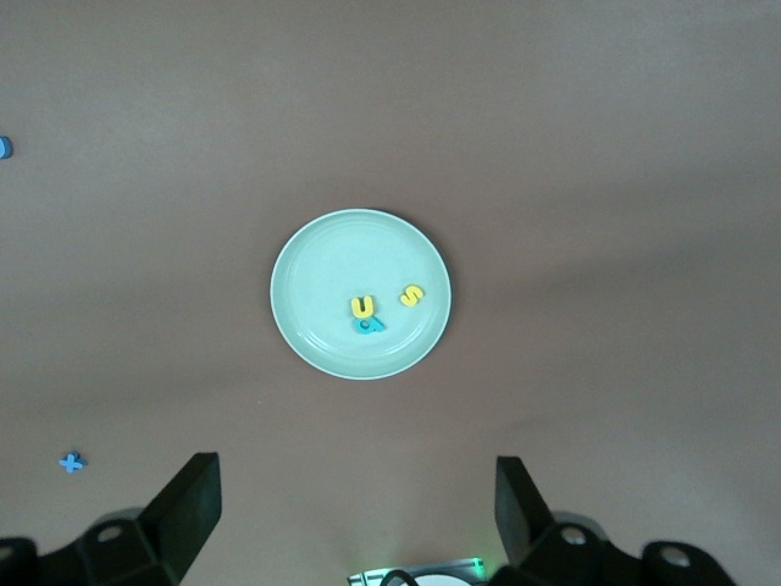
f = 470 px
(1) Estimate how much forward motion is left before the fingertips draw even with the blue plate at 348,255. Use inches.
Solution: 14.5
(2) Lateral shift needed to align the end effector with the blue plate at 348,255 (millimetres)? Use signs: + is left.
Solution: +36
